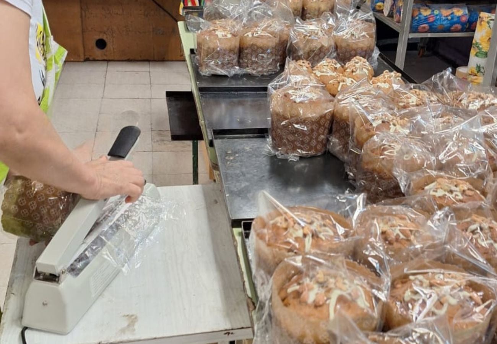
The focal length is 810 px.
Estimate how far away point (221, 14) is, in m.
3.265
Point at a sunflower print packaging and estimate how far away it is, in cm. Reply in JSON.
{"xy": [439, 18], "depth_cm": 366.3}
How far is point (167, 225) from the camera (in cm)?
230.9
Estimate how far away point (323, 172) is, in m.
2.399
